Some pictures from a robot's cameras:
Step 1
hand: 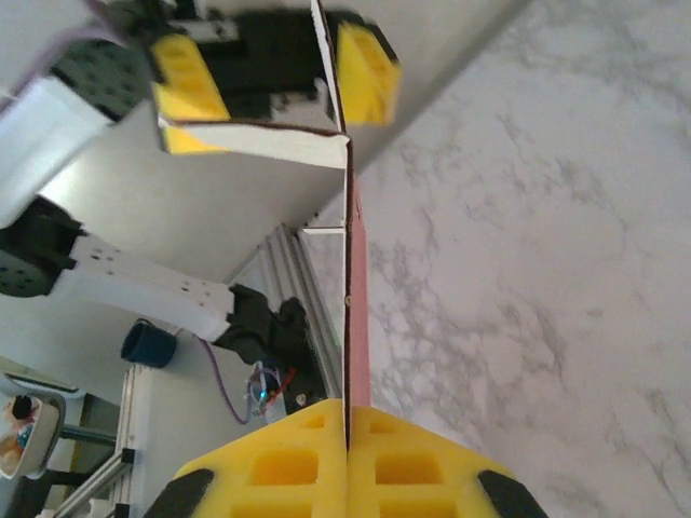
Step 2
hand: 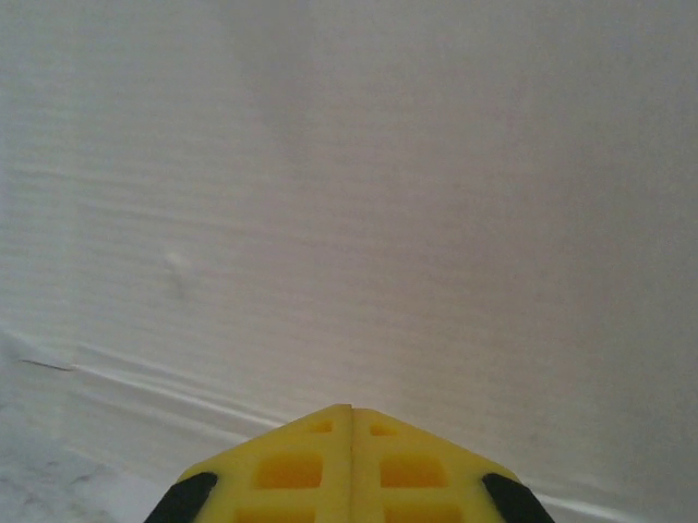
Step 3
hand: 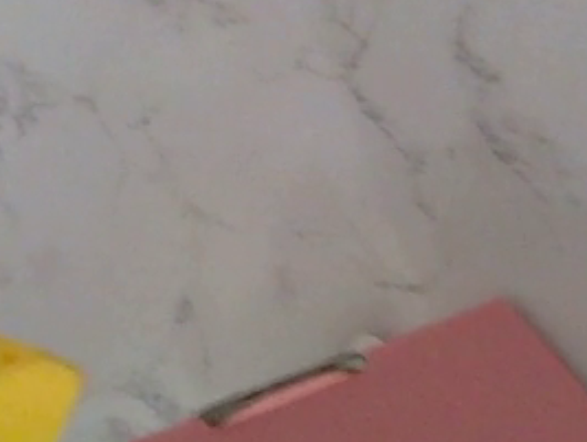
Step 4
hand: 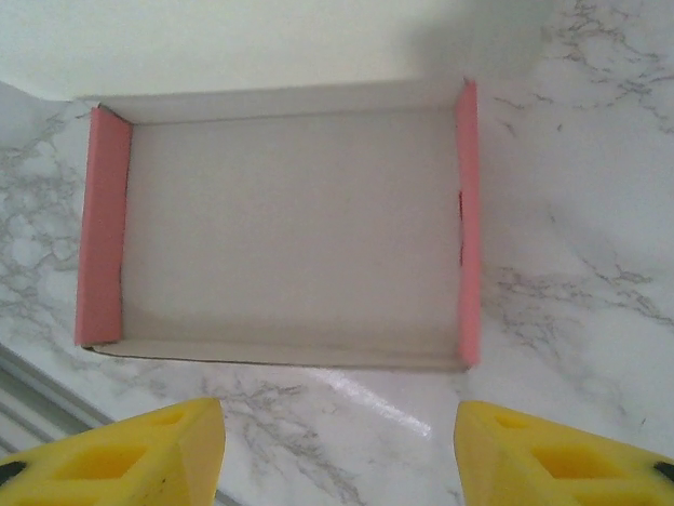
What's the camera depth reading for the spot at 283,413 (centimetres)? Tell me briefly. 27.6 centimetres, roughly.
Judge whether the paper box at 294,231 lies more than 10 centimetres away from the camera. Yes.
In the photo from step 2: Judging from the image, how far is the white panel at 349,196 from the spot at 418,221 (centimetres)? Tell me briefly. Somewhere around 2.0 centimetres.
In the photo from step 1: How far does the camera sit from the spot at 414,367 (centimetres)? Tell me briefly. Looks like 50.8 centimetres.
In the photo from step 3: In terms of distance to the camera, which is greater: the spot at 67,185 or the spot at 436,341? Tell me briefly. The spot at 67,185.
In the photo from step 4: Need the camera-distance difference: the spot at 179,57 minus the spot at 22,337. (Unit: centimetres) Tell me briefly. Around -15.8 centimetres, I think.
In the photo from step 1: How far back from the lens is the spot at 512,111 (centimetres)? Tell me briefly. Looks like 59.2 centimetres.
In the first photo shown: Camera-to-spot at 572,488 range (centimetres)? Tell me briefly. Close to 35.0 centimetres.
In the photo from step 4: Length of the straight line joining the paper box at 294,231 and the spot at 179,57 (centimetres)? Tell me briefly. roughly 10.9 centimetres
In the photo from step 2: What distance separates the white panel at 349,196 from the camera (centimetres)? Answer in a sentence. I'd estimate 11.5 centimetres.
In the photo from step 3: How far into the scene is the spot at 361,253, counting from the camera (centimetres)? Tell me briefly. 25.0 centimetres from the camera.
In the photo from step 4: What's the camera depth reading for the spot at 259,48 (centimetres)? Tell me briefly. Looks like 17.2 centimetres.
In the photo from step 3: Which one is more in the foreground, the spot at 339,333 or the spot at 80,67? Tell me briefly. The spot at 339,333.
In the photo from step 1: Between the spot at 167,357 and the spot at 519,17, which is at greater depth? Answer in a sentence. It would be the spot at 167,357.
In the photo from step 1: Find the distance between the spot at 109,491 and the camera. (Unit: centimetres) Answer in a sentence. That's 85.7 centimetres.
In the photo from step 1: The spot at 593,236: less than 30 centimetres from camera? No.
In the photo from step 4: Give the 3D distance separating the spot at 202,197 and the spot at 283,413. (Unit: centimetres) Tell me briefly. Looks like 14.7 centimetres.
